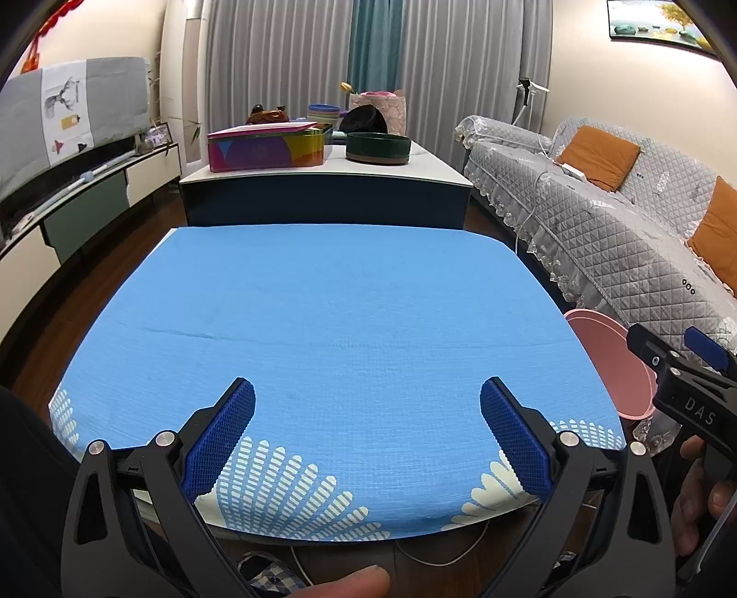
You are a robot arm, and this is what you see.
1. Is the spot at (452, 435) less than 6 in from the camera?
No
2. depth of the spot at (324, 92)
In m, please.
1.748 m
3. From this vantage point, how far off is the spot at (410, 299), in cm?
36.0 cm
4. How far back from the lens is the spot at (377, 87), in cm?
170.0 cm
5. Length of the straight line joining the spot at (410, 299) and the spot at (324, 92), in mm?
2162 mm
